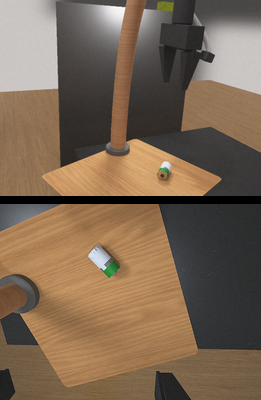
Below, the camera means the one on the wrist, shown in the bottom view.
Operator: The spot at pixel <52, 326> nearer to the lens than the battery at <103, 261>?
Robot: No
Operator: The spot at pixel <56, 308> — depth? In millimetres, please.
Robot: Roughly 410 millimetres
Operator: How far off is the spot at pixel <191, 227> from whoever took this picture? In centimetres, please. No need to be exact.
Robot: Roughly 34 centimetres
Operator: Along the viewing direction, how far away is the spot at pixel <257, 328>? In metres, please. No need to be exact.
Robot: Roughly 0.41 metres
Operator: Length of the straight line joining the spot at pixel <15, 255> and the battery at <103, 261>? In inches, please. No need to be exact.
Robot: Roughly 8 inches
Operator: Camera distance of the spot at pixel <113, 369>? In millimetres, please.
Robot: Roughly 465 millimetres
